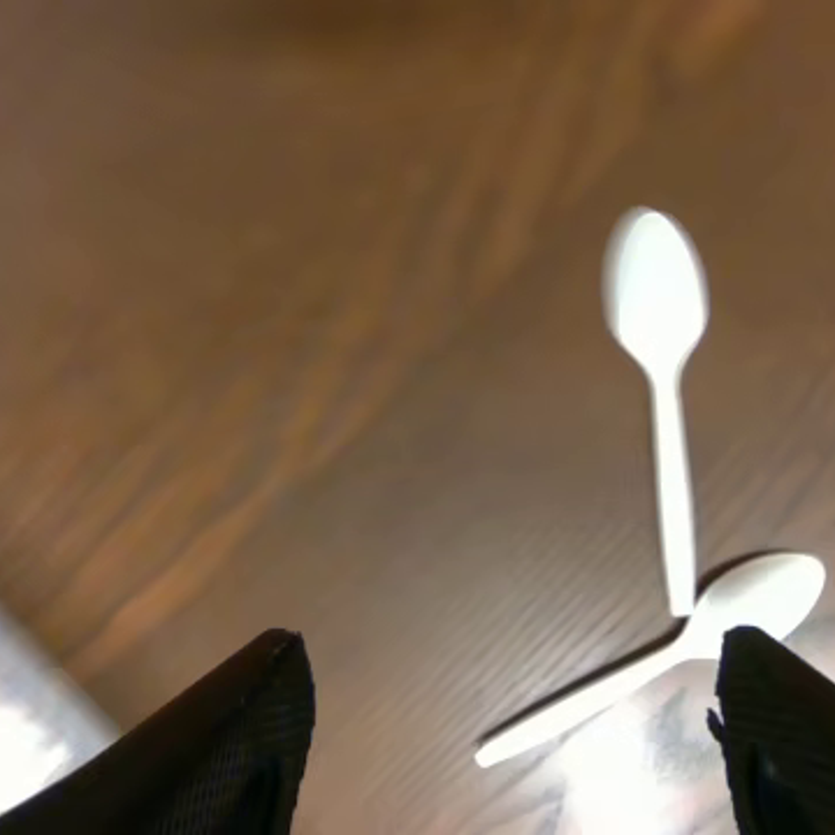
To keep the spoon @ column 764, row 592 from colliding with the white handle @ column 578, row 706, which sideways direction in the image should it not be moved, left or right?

left

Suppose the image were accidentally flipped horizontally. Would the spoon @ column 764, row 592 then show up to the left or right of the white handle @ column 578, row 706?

left

